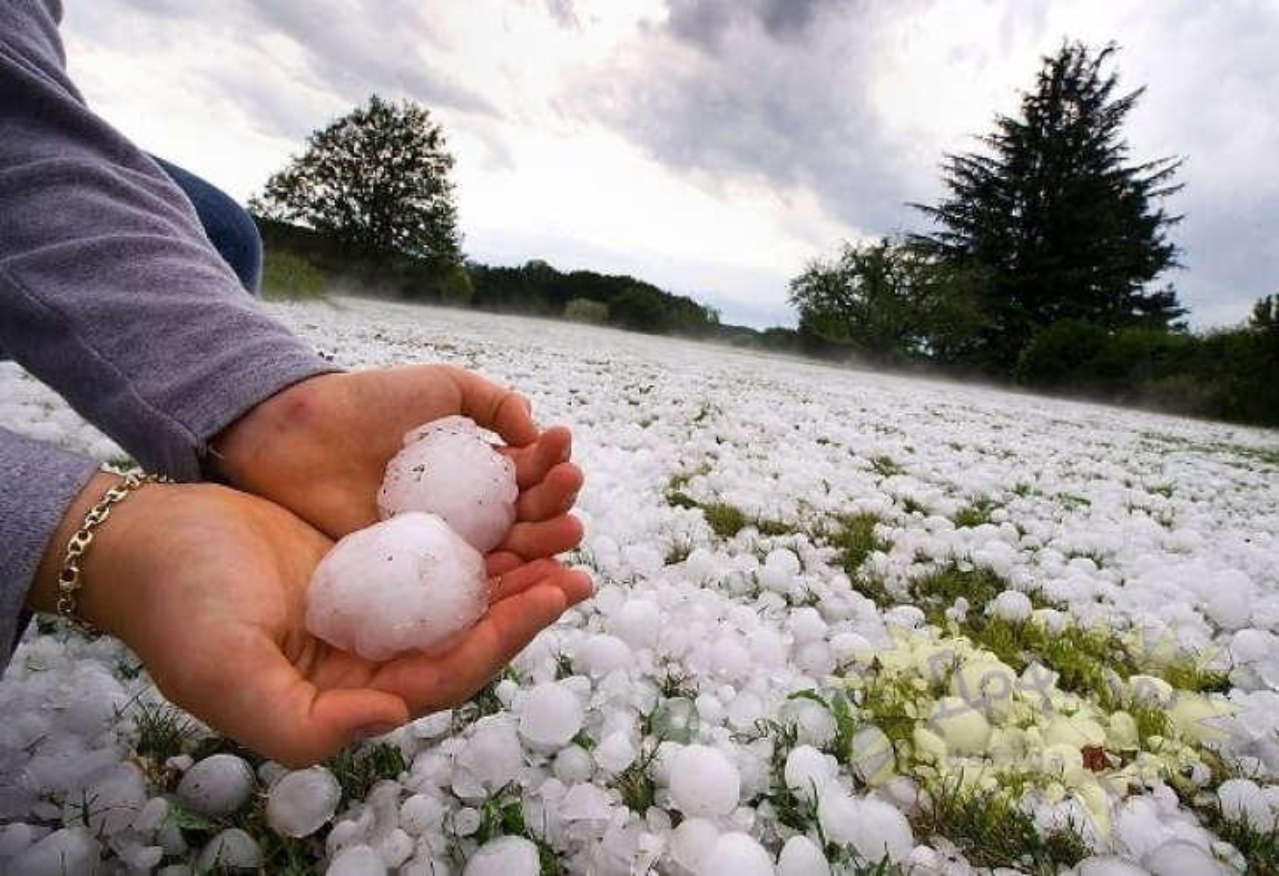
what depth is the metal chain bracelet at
13.3 inches.
